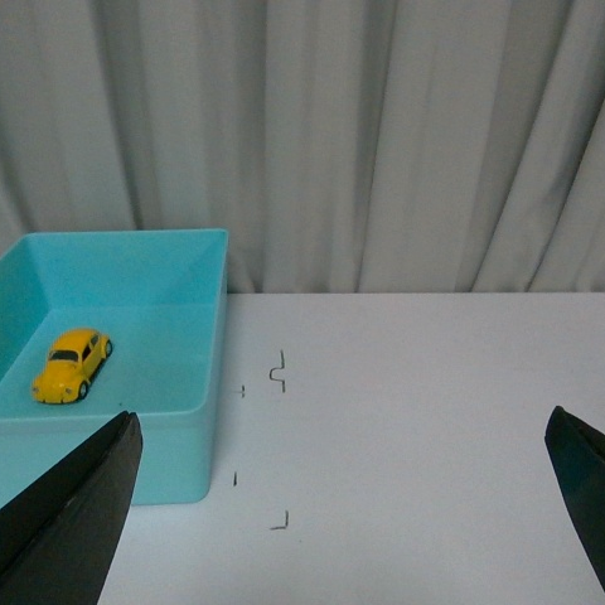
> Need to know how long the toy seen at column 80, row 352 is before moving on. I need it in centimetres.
7.8 cm.
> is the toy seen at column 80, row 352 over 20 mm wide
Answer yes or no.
Yes.
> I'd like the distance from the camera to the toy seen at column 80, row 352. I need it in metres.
0.472 m.
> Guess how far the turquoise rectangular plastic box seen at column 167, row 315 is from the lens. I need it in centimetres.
61.2 cm.
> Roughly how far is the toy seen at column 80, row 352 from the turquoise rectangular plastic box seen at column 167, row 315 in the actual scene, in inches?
6.0 in.
